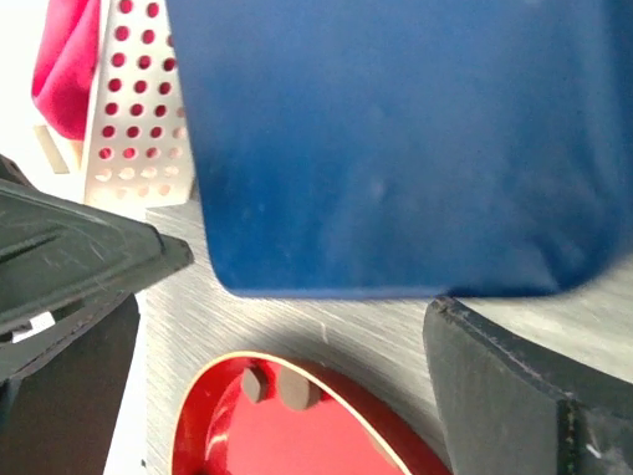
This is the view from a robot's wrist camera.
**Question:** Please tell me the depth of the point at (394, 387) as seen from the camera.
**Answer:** 25.3 centimetres.

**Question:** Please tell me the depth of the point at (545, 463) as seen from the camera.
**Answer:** 8.3 centimetres.

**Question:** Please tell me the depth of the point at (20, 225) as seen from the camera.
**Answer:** 18.9 centimetres.

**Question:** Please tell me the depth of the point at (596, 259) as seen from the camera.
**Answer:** 12.2 centimetres.

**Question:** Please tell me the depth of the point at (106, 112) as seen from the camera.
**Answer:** 31.1 centimetres.

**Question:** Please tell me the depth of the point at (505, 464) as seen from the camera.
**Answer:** 9.7 centimetres.

